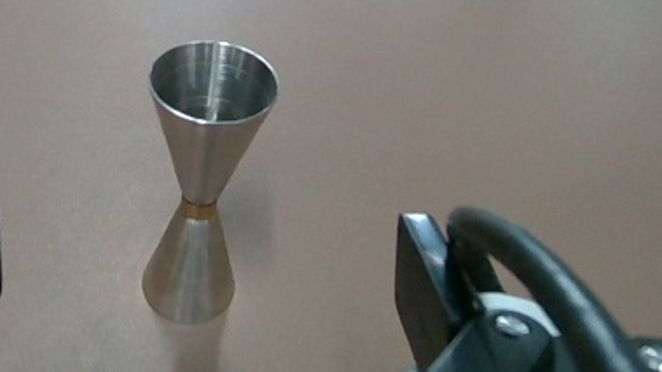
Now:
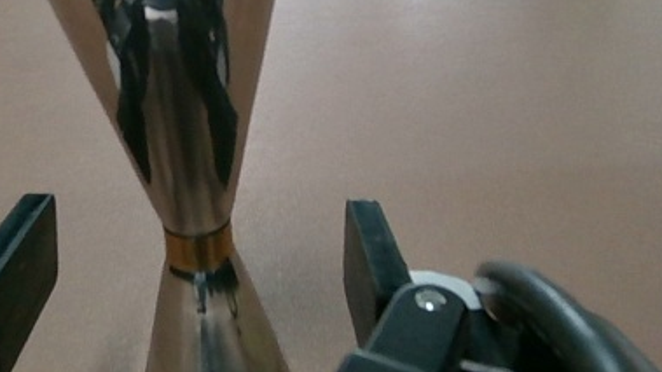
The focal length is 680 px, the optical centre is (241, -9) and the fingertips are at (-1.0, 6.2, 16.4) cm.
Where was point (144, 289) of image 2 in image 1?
[150, 202]
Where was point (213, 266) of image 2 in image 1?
[205, 219]
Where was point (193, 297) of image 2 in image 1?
[191, 234]
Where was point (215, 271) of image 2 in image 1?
[206, 221]
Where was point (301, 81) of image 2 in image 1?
[268, 35]
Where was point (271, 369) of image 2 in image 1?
[221, 265]
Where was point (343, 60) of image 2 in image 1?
[302, 21]
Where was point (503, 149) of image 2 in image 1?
[391, 133]
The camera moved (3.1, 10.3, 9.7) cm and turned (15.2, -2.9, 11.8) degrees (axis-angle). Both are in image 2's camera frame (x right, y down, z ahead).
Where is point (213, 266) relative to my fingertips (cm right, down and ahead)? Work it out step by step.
Same point in image 1: (205, 219)
Lens distortion: small
Without the rotation = (205, 219) rotated by (-15.2, 2.9, -11.8) degrees = (311, 443)
Parallax in y = 443 - 266 = 177 px
Pixels from centre = 443 - (-9) = 452 px
Depth = (focal length × move down - pixels from centre × move ahead) / parallax = (680 × 10.3 - 452 × 9.7) / 177 = (7004 - 4384.4) / 177 = 2619.6 / 177 = 14.8 cm
Right of the camera = (x - centre x) × depth / focal length = (213 - 241) × 14.8 / 680 = -0.6 cm
Down from the camera = (y - centre y) × depth / focal length = (266 - (-9)) × 14.8 / 680 = 6.0 cm
From the fingertips = (right, down, depth) - fingertips = (-0.6, 6.0, 14.8) - (-1.0, 6.2, 16.4) = (0.4, -0.2, -1.6) cm
Between the fingers? yes
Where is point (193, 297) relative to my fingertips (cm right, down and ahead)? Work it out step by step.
Same point in image 1: (191, 234)
Lens distortion: small
Without the rotation = (191, 234) rotated by (-15.2, 2.9, -11.8) degrees = (299, 466)
Parallax in y = 466 - 297 = 169 px
Pixels from centre = 466 - (-9) = 475 px
Depth = (focal length × move down - pixels from centre × move ahead) / parallax = (680 × 10.3 - 475 × 9.7) / 169 = (7004 - 4607.5) / 169 = 2396.5 / 169 = 14.2 cm
Right of the camera = (x - centre x) × depth / focal length = (193 - 241) × 14.2 / 680 = -1.0 cm
Down from the camera = (y - centre y) × depth / focal length = (297 - (-9)) × 14.2 / 680 = 6.4 cm
From the fingertips = (right, down, depth) - fingertips = (-1.0, 6.4, 14.2) - (-1.0, 6.2, 16.4) = (0.0, 0.2, -2.2) cm
Between the fingers? yes
